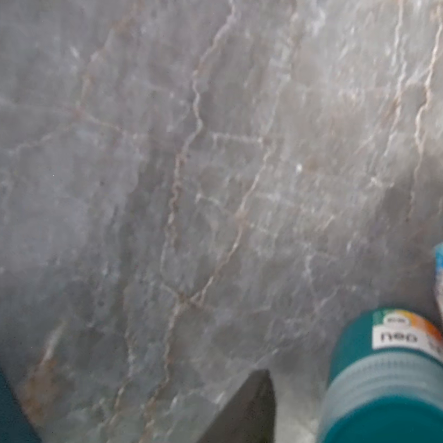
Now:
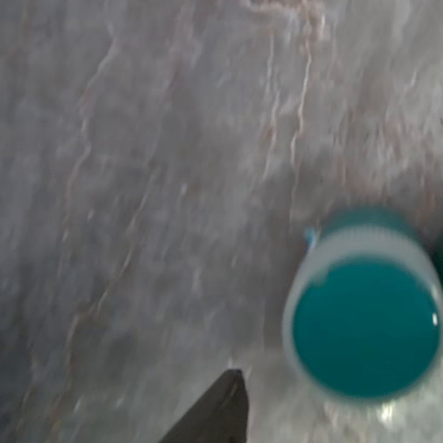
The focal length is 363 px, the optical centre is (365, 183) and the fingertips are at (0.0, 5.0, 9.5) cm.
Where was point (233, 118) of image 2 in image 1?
[356, 90]
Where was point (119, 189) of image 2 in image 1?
[230, 168]
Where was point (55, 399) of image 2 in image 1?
[152, 393]
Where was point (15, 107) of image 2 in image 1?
[125, 81]
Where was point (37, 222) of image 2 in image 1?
[142, 203]
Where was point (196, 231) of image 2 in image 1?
[310, 212]
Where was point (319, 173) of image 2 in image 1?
out of view
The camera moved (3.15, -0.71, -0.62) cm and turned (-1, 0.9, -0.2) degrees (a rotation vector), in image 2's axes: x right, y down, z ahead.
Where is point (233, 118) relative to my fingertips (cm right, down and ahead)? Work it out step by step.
In image 1: (356, 90)
Lens distortion: small
Without the rotation = (356, 90) rotated by (1, -0.9, 0.2) degrees = (351, 83)
Disparity in x = 351 - 233 = 118 px
Pixels from centre = 351 - 365 = -14 px
Depth = (focal length * move right - pixels from centre * move ahead) / disparity = (363 * 3.15 - (-14) * (-0.62)) / 118 = (1143.45 - 8.68) / 118 = 1134.77 / 118 = 9.6 cm
Right of the camera = (x - centre x) * depth / focal length = (233 - 365) * 9.6 / 363 = -3.5 cm
Down from the camera = (y - centre y) * depth / focal length = (118 - 183) * 9.6 / 363 = -1.7 cm
From the fingertips = (right, down, depth) - fingertips = (-3.5, -1.7, 9.6) - (0.0, 5.0, 9.5) = (-3.5, -6.7, 0.1) cm
Between the fingers? no
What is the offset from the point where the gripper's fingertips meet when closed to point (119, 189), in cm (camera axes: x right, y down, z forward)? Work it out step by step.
In image 1: (230, 168)
Lens distortion: small
Without the rotation = (230, 168) rotated by (1, -0.9, 0.2) degrees = (223, 161)
Disparity in x = 223 - 119 = 104 px
Pixels from centre = 223 - 365 = -142 px
Depth = (focal length * move right - pixels from centre * move ahead) / disparity = (363 * 3.15 - (-142) * (-0.62)) / 104 = (1143.45 - 88.04) / 104 = 1055.41 / 104 = 10.1 cm
Right of the camera = (x - centre x) * depth / focal length = (119 - 365) * 10.1 / 363 = -6.8 cm
Down from the camera = (y - centre y) * depth / focal length = (189 - 183) * 10.1 / 363 = 0.2 cm
From the fingertips = (right, down, depth) - fingertips = (-6.8, 0.2, 10.1) - (0.0, 5.0, 9.5) = (-6.8, -4.8, 0.6) cm
Between the fingers? no
